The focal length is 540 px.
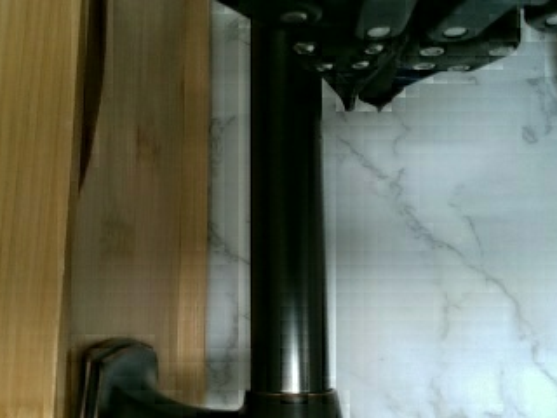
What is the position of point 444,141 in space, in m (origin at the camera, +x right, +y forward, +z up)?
(0.072, 0.236, 0.029)

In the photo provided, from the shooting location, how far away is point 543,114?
0.767 feet

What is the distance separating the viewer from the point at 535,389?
21.5 cm

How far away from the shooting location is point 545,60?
237 mm

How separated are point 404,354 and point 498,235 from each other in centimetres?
6.2

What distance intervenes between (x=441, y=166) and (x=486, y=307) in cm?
6.1

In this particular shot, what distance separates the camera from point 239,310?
9.02 inches

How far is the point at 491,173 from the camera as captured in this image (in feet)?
0.760

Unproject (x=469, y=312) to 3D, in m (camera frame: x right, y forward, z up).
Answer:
(0.077, 0.223, -0.042)

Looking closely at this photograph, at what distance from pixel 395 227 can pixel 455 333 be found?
0.049 meters

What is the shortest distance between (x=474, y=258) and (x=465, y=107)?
66mm

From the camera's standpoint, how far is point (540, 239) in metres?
0.225

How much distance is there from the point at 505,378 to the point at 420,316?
0.039 m

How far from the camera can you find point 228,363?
22.6 cm

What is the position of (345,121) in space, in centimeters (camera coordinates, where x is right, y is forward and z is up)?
(3.0, 24.2, 3.9)

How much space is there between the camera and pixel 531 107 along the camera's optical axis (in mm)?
235

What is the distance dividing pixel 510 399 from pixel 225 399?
4.45 inches

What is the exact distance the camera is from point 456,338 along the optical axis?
8.71 inches
